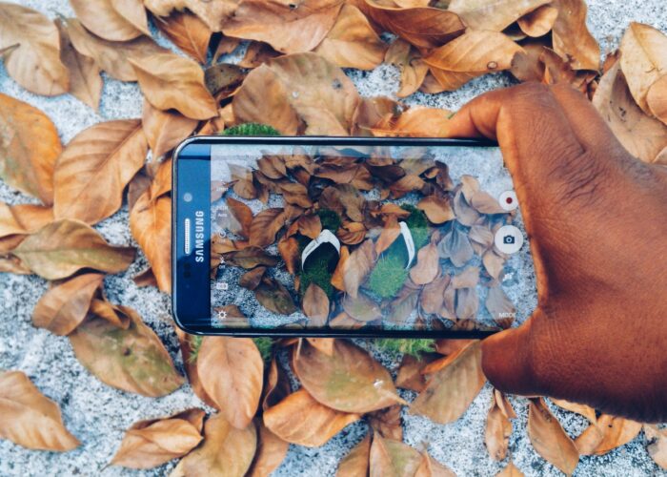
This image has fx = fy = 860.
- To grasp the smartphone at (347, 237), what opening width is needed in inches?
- 3.0 inches
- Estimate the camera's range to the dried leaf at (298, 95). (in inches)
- 13.9 inches
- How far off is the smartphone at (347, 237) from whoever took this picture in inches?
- 13.2 inches
